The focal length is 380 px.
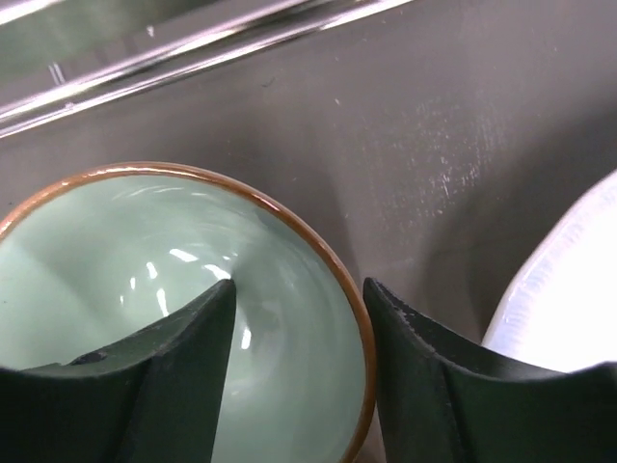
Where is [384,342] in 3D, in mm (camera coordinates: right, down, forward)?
(22, 32, 111)

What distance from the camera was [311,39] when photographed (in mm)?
143

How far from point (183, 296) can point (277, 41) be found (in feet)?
0.343

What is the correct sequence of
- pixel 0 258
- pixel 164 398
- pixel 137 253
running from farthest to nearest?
pixel 137 253 > pixel 0 258 > pixel 164 398

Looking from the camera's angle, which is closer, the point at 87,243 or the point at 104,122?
the point at 87,243

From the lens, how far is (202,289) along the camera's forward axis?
146 mm

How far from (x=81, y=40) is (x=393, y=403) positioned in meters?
0.171

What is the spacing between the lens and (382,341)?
11.4 centimetres

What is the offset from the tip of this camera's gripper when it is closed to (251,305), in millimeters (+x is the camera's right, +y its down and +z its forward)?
(-19, 8, 1)

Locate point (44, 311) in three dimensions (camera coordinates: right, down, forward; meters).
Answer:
(-0.089, 0.026, 0.126)

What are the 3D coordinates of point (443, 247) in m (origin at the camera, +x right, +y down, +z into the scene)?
(0.056, 0.005, 0.157)

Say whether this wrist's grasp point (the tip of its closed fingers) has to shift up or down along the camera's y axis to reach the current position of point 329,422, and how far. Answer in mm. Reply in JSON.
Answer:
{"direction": "down", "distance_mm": 42}

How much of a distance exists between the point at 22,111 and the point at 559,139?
0.216 m

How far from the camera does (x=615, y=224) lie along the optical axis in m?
0.117

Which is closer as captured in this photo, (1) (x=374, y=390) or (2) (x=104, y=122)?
(1) (x=374, y=390)

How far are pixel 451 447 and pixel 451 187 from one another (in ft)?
0.353

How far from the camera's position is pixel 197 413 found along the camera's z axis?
97mm

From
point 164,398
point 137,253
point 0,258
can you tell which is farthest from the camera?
point 137,253

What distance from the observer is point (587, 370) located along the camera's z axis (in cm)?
3.7

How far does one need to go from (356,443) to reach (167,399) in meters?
0.064

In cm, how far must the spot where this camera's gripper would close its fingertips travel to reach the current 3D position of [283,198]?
3.6

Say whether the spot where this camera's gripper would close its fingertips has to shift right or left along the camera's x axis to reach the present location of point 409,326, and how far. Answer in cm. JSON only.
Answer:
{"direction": "right", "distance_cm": 2.9}

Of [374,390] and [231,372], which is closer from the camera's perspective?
[374,390]

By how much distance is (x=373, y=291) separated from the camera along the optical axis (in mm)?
130

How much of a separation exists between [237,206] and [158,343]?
0.048 meters

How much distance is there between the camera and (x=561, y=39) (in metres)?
0.139

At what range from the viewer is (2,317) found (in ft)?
0.381
